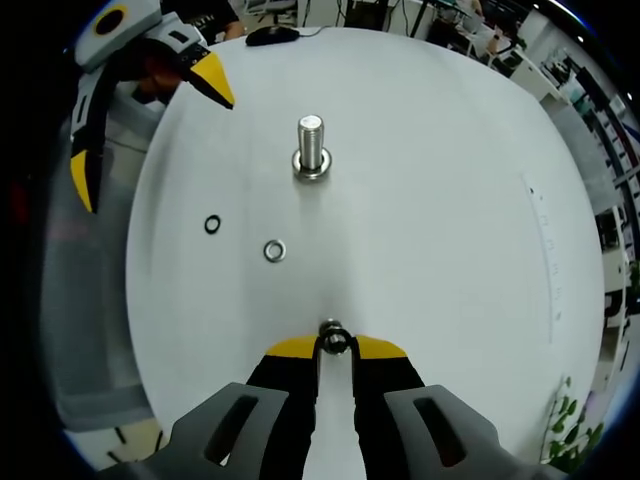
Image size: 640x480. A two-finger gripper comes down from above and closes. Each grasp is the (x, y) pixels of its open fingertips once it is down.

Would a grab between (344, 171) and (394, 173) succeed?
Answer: No

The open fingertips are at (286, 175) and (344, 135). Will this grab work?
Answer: Yes

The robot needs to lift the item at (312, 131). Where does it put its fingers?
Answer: [[285, 150], [335, 148]]

